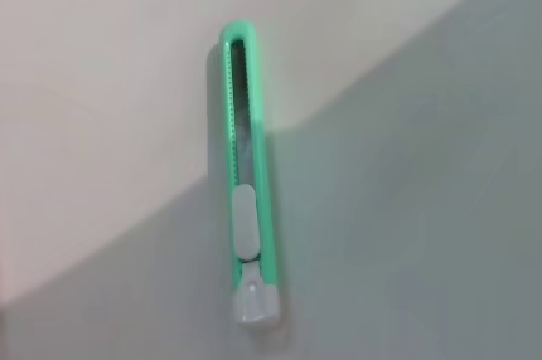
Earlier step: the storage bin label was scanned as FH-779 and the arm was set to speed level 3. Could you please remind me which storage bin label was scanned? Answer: Bin label FH-779
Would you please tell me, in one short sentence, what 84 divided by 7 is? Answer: 84 divided by 7 is 12.
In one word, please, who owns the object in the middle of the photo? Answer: Unknown
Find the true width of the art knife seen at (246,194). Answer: 1.5 cm.
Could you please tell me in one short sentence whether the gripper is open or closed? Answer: I can't tell, because no gripper is clearly visible in this photo.
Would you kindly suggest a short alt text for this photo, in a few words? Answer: Mint green cutter on a pale, partly shadowed surface
